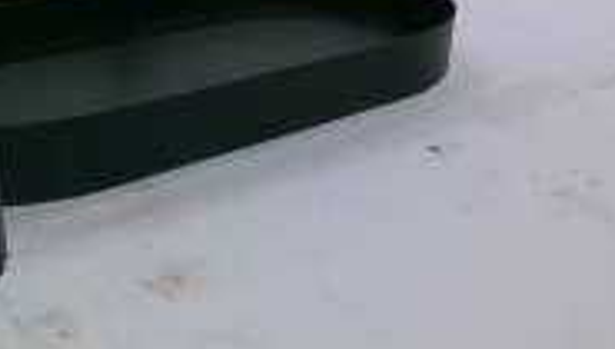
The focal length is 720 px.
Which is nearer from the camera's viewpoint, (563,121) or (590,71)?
(563,121)

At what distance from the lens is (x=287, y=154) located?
0.285 m

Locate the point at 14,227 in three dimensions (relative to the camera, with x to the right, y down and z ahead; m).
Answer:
(-0.095, 0.017, 0.232)

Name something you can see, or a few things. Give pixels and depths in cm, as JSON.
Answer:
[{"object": "tray", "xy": [141, 68], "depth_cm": 35.6}]

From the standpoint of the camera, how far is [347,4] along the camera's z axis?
442 millimetres

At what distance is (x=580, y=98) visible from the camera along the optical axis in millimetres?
346

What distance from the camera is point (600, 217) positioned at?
10.06 inches

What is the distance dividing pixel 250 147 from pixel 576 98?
0.534 feet

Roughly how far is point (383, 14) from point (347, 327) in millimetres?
271

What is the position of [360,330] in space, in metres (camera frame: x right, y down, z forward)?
(0.014, 0.041, 0.200)

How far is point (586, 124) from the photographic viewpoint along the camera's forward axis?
32.2 centimetres

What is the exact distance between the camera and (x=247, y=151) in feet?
0.934

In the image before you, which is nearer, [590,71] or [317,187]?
[317,187]

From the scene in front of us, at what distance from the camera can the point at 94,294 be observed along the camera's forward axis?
20.8 cm

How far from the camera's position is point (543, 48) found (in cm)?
40.7

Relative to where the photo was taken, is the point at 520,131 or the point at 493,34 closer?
the point at 520,131

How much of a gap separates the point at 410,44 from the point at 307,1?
0.471ft

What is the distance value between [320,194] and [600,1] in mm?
336
